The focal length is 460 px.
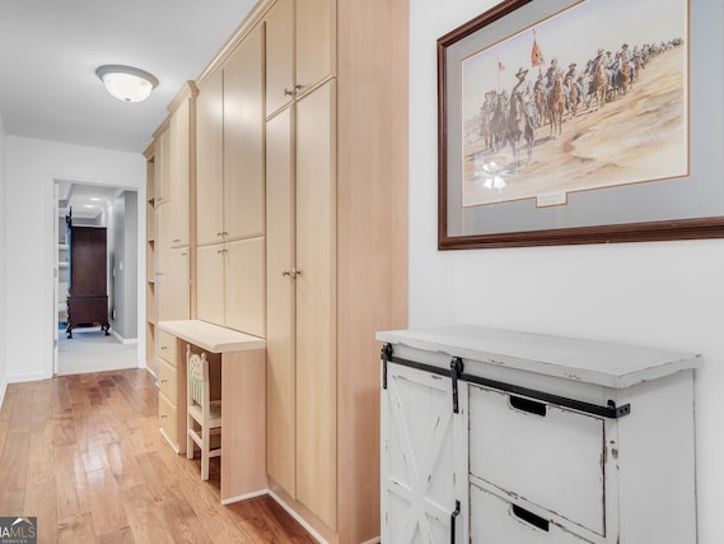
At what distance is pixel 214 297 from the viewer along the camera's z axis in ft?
10.0

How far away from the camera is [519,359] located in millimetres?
1082

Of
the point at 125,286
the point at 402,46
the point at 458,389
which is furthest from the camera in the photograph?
the point at 125,286

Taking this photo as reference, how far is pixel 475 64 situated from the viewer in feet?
5.56

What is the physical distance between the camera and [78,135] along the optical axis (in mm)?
4770

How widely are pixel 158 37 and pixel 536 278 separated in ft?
8.67

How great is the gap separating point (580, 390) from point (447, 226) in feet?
3.13

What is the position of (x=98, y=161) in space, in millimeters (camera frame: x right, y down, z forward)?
(-2984, -1255, 5243)

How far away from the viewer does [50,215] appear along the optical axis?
16.4 feet

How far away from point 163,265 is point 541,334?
3.61 metres

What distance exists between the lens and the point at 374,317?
6.38 ft

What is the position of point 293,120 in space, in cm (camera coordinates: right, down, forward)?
(-31, -69, 209)

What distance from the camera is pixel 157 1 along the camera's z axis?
241cm

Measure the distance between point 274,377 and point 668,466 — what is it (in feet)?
5.56

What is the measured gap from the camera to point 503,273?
1.62 metres

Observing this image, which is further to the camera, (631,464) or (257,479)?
(257,479)

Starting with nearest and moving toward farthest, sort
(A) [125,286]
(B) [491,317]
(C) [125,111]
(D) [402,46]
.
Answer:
1. (B) [491,317]
2. (D) [402,46]
3. (C) [125,111]
4. (A) [125,286]

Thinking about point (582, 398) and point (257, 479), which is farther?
point (257, 479)

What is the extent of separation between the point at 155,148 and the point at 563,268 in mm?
4296

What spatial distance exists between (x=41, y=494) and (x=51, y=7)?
2.56 meters

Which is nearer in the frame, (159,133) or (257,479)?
(257,479)

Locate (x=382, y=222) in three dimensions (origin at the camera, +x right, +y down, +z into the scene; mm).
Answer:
(87, -211, 1963)

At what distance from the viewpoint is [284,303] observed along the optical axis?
2.17m
